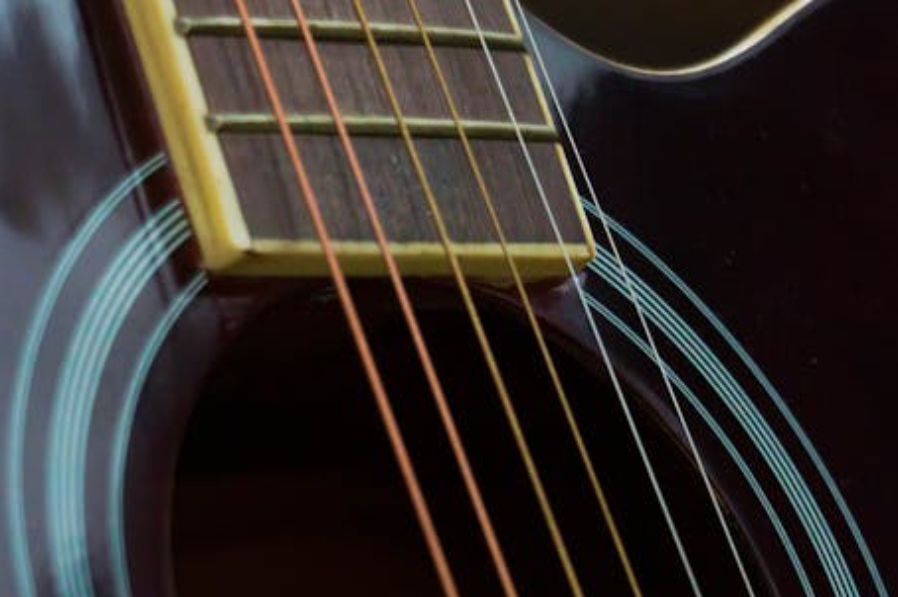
How far off is the fret wire seen at 376,125 from whoever took this picture? [millimetres]
Answer:
524 millimeters
How far off is the point at 440,321 from whoever took this picture? [millimetres]
Answer:
541 millimeters
How far off is the point at 254,447 from whoever took this picture? [millimetres]
Answer:
586 millimeters
How far off is the point at 198,228 from whoever took this picture? [millimetres]
Answer:
493 millimeters
How far off is the point at 129,155 from whoever took this picture? [millimetres]
Answer:
495 millimeters
